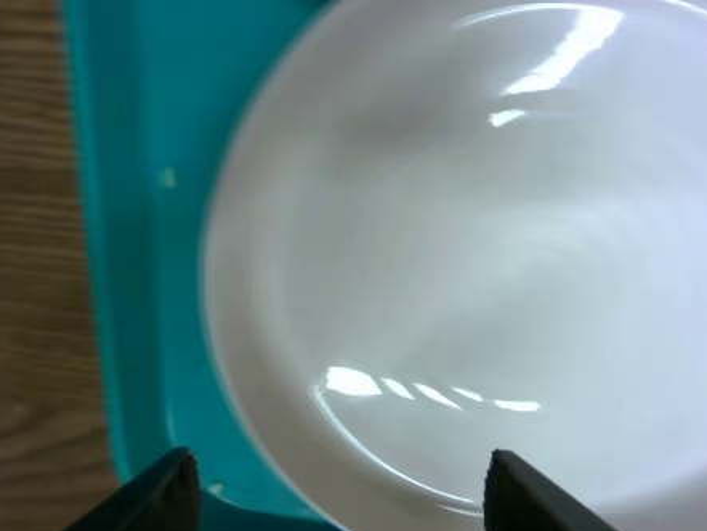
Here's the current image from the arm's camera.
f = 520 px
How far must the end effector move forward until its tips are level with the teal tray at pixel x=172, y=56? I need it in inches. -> That'd be 4 in.
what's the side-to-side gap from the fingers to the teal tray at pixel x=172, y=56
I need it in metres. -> Estimate: 0.05 m left.
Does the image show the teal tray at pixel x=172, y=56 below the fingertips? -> No.
